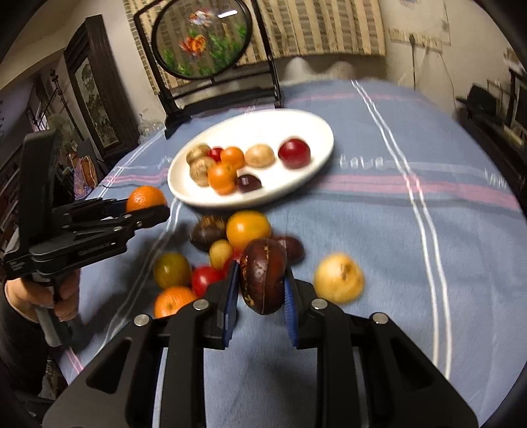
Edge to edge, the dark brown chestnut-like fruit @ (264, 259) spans 0.021 m.
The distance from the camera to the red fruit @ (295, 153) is 0.238 m.
